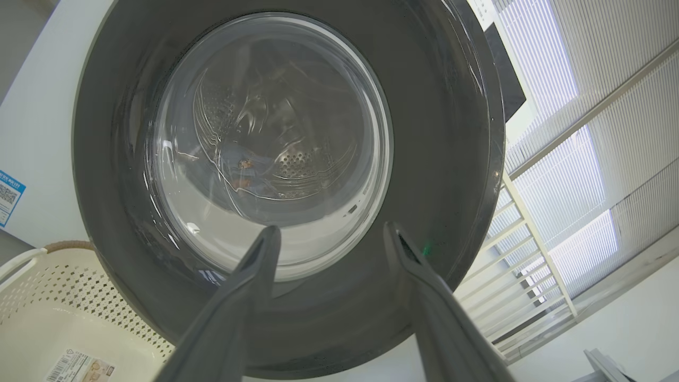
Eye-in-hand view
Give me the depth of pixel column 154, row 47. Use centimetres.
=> Looks like 30.4 cm.
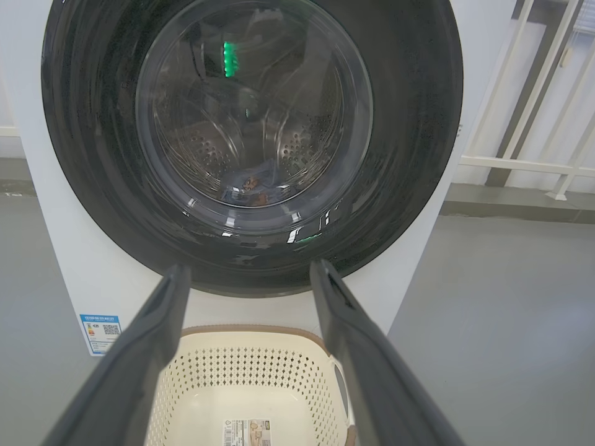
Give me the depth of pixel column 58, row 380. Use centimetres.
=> Looks like 49.4 cm.
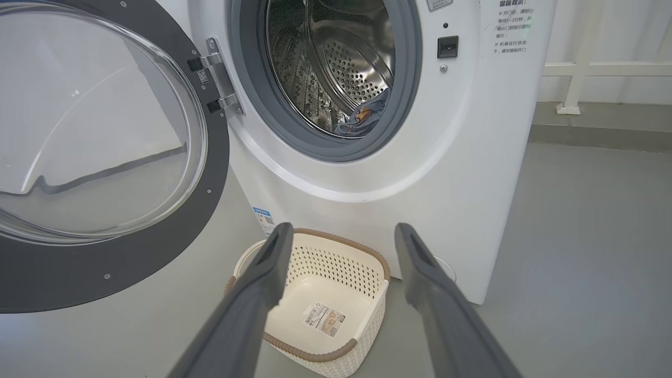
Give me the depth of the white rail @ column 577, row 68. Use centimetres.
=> Looks like 77.6 cm.
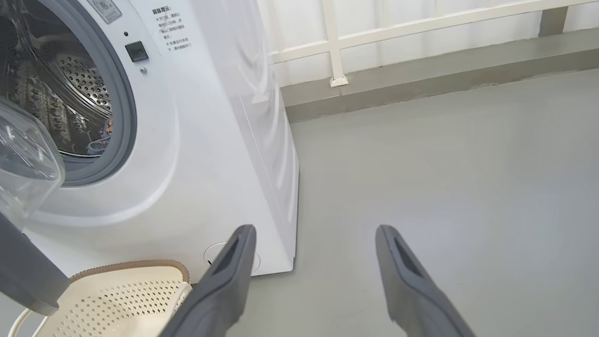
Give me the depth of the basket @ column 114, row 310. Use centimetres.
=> Looks like 58.6 cm.
